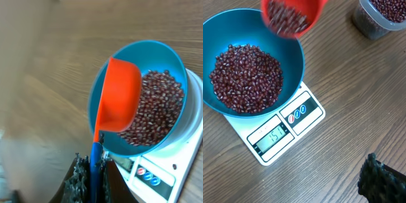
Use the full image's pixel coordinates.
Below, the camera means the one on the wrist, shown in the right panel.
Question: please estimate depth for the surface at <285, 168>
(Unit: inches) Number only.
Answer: 12.9

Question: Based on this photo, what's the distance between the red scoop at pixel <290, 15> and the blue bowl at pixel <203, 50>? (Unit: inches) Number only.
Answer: 6.3

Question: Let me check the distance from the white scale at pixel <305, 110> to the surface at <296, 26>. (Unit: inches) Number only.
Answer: 7.0

